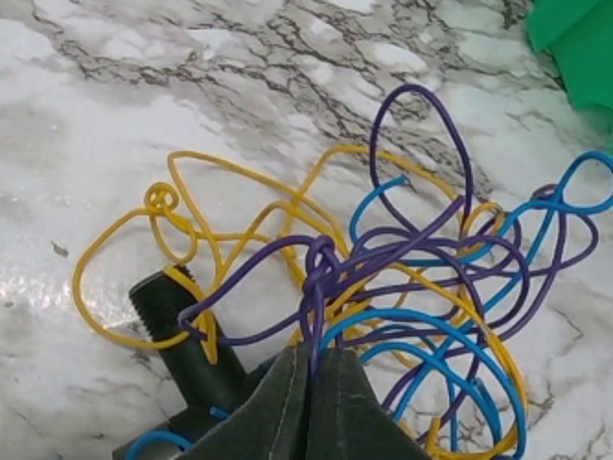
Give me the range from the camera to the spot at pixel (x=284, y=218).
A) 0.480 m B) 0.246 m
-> B
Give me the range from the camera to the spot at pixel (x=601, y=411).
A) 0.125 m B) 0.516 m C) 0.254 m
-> C
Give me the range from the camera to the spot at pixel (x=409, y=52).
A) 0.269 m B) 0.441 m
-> A
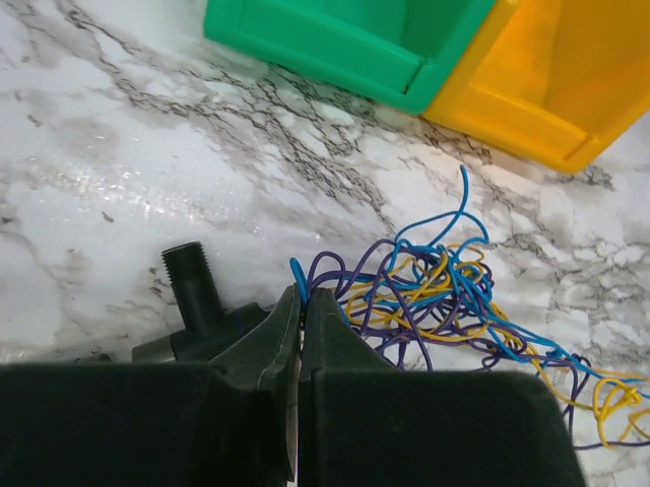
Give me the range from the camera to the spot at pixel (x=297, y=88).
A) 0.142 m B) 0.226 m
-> B
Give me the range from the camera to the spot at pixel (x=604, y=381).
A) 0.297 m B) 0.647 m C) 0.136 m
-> A
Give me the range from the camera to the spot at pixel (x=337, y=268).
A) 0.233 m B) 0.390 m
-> A
